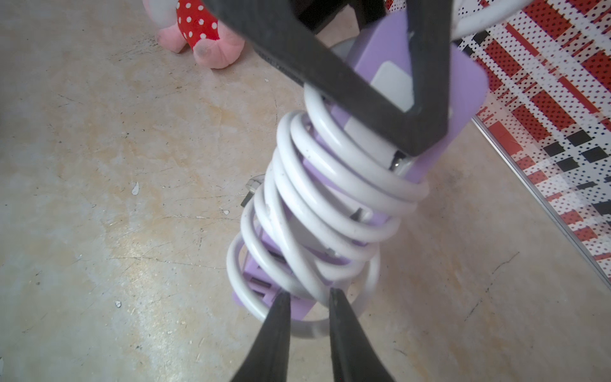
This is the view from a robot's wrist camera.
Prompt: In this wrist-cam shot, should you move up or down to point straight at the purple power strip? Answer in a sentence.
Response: In image space, the end effector points at the purple power strip after moving up.

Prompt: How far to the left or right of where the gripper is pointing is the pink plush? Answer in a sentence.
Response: Laterally, the pink plush lies away from the gripper tips by 14.0 centimetres to the left.

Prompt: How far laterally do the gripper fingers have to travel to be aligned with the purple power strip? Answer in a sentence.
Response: The off-center distance of the purple power strip from the gripper centerline is 2.3 centimetres to the right.

